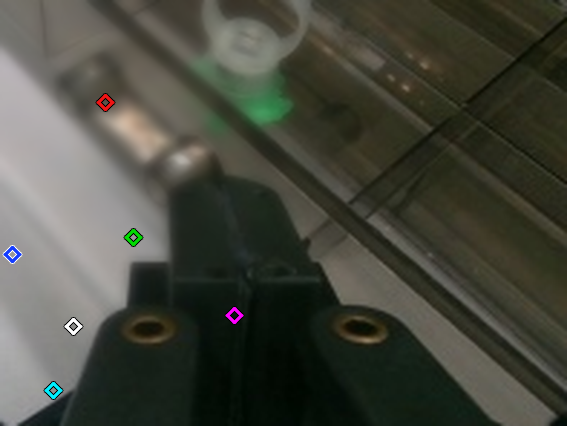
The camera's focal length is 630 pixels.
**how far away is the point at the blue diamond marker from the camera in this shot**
about 13.8 centimeters

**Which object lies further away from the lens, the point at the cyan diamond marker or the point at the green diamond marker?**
the point at the green diamond marker

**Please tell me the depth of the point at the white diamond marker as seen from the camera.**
about 13.3 centimeters

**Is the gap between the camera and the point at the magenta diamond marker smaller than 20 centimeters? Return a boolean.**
true

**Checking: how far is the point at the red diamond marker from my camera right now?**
about 11.0 centimeters

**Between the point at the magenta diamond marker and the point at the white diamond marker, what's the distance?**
about 7.6 centimeters

